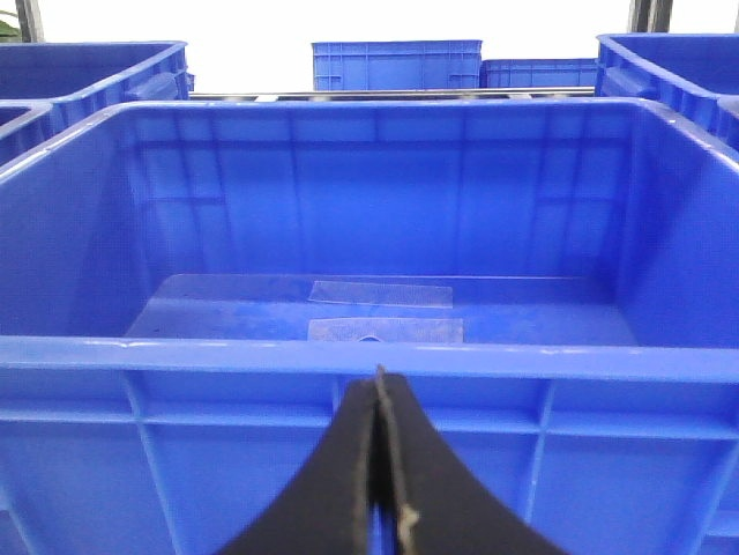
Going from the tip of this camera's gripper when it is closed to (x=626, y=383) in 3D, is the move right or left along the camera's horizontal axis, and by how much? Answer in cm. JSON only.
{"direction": "right", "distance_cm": 7.9}

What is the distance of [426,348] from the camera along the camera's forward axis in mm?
183

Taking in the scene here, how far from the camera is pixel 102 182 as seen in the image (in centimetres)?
42.8

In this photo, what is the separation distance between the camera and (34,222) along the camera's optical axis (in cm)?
34.9

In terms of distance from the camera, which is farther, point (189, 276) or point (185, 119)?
point (189, 276)

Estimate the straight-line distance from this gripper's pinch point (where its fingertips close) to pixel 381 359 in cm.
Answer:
6.4

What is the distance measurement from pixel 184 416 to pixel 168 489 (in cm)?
4.1

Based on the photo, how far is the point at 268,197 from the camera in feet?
1.623

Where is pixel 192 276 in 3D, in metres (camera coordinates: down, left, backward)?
(0.012, 0.163, -0.534)

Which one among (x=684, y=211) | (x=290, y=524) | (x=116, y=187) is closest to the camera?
(x=290, y=524)

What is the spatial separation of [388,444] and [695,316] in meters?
0.338

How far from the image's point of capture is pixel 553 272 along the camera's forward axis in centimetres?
51.8

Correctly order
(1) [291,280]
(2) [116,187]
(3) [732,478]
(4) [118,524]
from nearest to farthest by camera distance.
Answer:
(3) [732,478], (4) [118,524], (2) [116,187], (1) [291,280]

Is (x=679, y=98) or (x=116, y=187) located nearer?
(x=116, y=187)

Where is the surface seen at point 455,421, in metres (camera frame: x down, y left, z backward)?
(0.053, -0.030, -0.192)

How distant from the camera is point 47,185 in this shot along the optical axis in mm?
364

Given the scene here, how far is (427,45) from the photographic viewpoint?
146.6 centimetres

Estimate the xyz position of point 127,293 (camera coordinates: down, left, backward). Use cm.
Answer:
(2.3, 19.4, -46.5)

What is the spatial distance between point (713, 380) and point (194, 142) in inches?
16.28

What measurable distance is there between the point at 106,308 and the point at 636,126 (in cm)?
42.7

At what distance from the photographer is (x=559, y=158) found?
466mm

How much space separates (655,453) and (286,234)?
369 millimetres

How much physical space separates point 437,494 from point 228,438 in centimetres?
14.8

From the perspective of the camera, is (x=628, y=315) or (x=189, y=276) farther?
(x=189, y=276)

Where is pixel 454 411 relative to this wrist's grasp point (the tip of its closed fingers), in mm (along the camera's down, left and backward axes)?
(18, -27, -76)

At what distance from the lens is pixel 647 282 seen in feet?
1.401

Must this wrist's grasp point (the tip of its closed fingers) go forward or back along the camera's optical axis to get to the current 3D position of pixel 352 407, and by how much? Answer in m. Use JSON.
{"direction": "back", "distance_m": 0.019}
